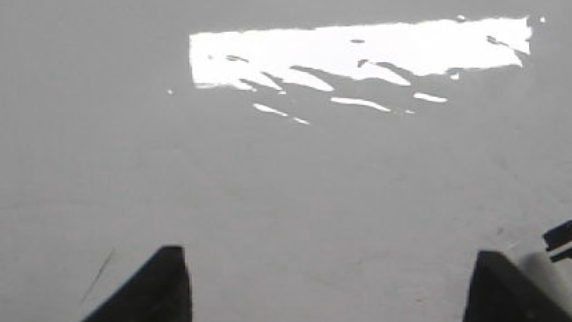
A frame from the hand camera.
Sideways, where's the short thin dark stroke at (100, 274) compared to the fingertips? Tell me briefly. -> Looks like 0.070 meters left.
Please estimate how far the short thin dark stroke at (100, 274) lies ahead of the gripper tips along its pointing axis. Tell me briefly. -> The short thin dark stroke at (100, 274): 0.083 meters.
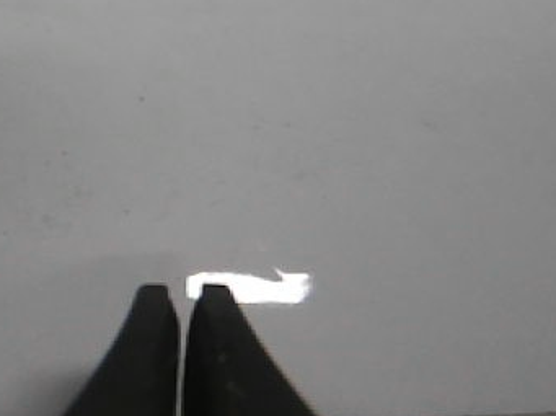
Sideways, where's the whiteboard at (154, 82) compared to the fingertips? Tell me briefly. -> Looks like 0.005 meters left.
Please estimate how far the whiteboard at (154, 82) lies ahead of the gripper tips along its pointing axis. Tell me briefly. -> The whiteboard at (154, 82): 0.052 meters.
